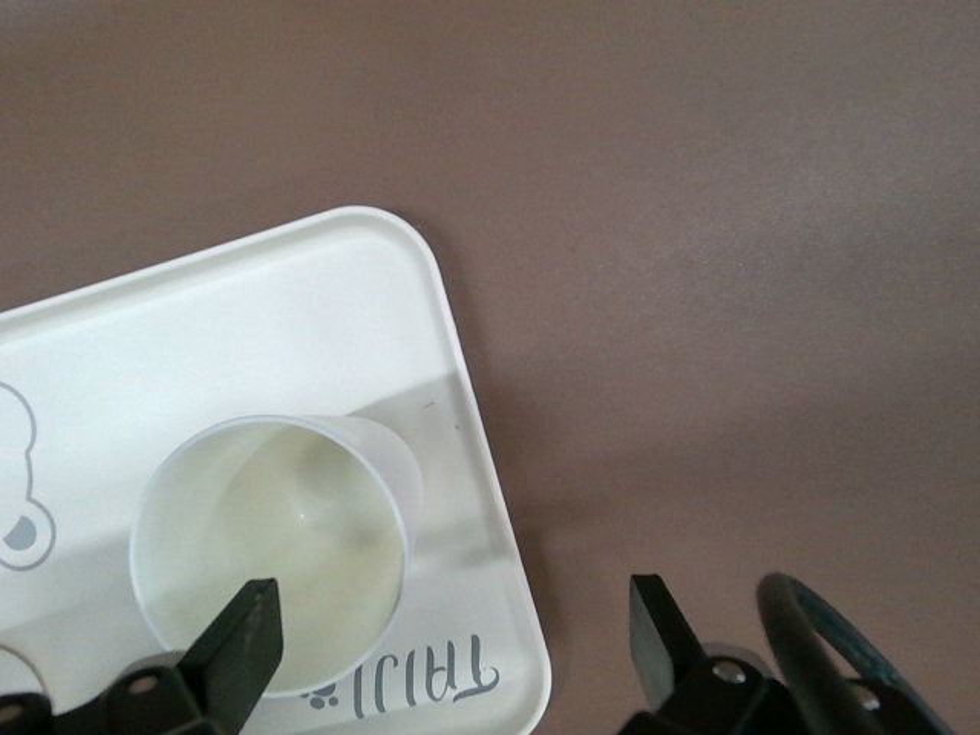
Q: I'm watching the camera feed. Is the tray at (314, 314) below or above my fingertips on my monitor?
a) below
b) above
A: b) above
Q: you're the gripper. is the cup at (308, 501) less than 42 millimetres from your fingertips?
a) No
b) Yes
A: a) No
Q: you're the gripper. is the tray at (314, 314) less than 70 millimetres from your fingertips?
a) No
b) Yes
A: a) No
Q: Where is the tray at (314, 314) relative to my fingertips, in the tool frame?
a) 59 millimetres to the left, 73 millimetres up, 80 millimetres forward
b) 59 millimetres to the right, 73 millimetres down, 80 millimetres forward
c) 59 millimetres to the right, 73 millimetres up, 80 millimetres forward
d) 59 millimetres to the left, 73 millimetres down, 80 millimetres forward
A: a) 59 millimetres to the left, 73 millimetres up, 80 millimetres forward
